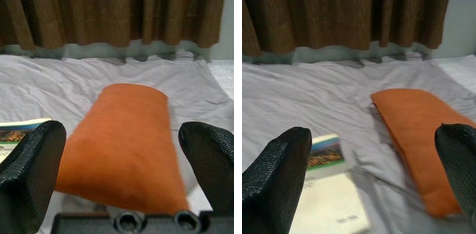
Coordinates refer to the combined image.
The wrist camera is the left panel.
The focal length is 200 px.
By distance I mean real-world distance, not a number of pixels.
The vector from the spot at <200, 62> to the spot at <126, 117> has a length of 76.3 cm.
The pillow at <123, 141> lies at roughly 33.2 cm from the camera.
The distance from the camera to the spot at <103, 86> is 83.2 cm.
A straight line from the pillow at <123, 141> to the spot at <182, 90> would be 52.2 cm long.
Of the spot at <126, 117> and the spot at <173, 209>, the one sitting further away is the spot at <126, 117>.
The vector from the spot at <154, 57> to the spot at <173, 209> has a length of 93.6 cm.
From where the picture was taken, the spot at <187, 45> is about 106.0 cm away.
The distance between the camera and the spot at <200, 62> comes out to 99.6 cm.
